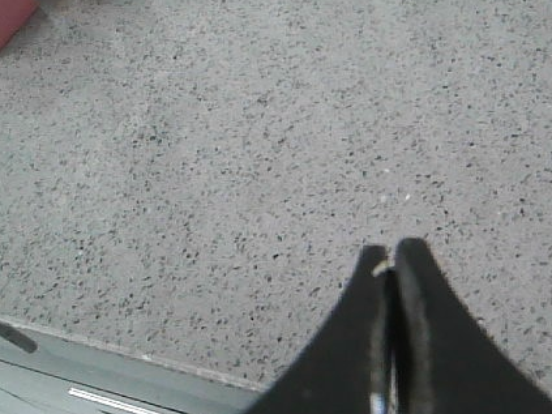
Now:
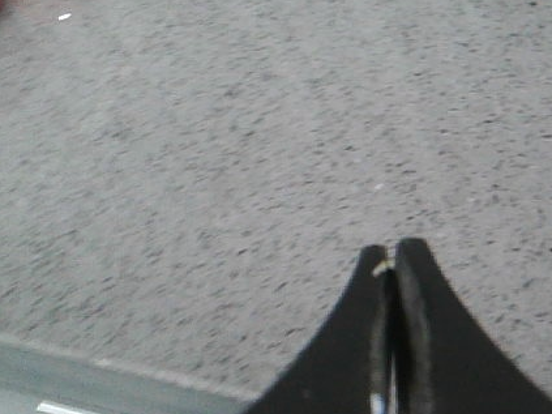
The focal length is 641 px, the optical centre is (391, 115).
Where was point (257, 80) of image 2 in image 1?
[288, 88]
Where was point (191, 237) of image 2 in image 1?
[227, 239]
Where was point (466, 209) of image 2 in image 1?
[494, 222]
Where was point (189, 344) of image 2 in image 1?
[226, 345]
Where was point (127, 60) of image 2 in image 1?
[161, 65]
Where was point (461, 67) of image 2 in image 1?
[488, 81]
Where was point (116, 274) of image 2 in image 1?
[156, 273]
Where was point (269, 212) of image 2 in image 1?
[302, 219]
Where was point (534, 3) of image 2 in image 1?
out of view
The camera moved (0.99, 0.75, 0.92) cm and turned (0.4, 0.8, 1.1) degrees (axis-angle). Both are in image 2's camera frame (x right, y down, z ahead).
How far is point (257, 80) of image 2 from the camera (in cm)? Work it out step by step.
In image 1: (288, 88)
Lens distortion: small
Without the rotation = (288, 88) rotated by (-0.4, -0.8, -1.1) degrees = (278, 94)
Parallax in x = 278 - 257 = 21 px
Pixels from centre = 278 - 391 = -113 px
Depth = (focal length · move right - pixels from centre · move ahead) / parallax = (641 · 0.99 - (-113) · 0.92) / 21 = (634.59 - (-103.96)) / 21 = 738.55 / 21 = 35.2 cm
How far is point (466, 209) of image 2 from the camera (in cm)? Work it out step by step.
In image 1: (494, 222)
Lens distortion: small
Without the rotation = (494, 222) rotated by (-0.4, -0.8, -1.1) degrees = (487, 224)
Parallax in x = 487 - 466 = 21 px
Pixels from centre = 487 - 391 = 96 px
Depth = (focal length · move right - pixels from centre · move ahead) / parallax = (641 · 0.99 - 96 · 0.92) / 21 = (634.59 - 88.32) / 21 = 546.27 / 21 = 26.0 cm
